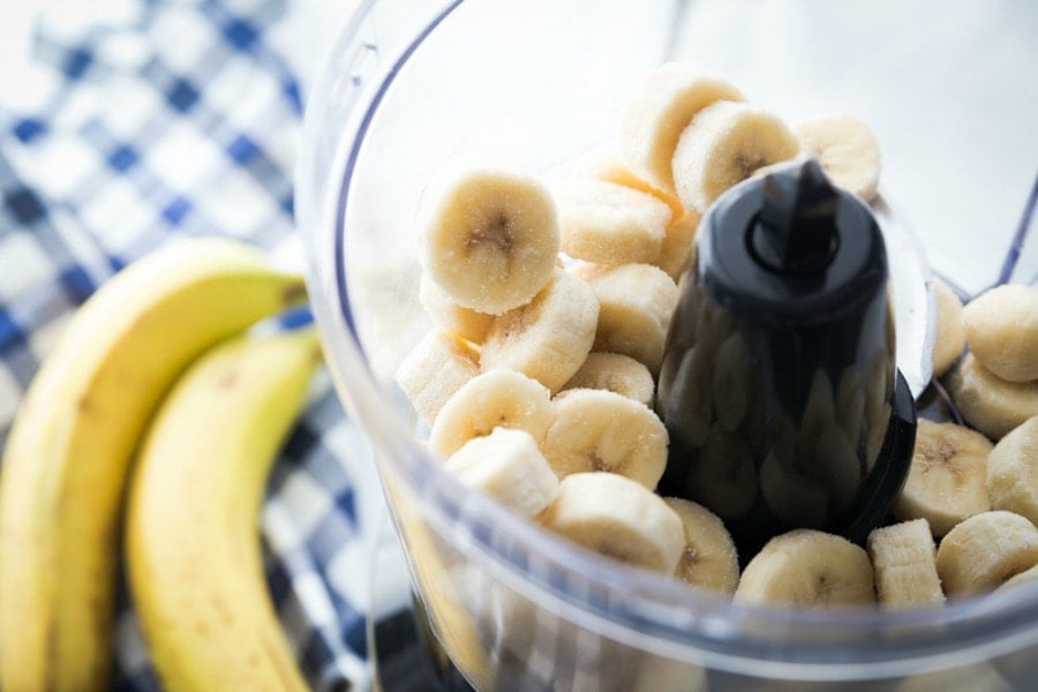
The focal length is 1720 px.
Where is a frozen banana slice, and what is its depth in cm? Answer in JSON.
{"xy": [617, 520], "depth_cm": 35.5}
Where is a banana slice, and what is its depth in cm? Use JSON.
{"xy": [489, 238], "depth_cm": 39.6}
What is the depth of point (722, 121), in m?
0.41
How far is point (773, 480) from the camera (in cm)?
38.8
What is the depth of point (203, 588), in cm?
51.6
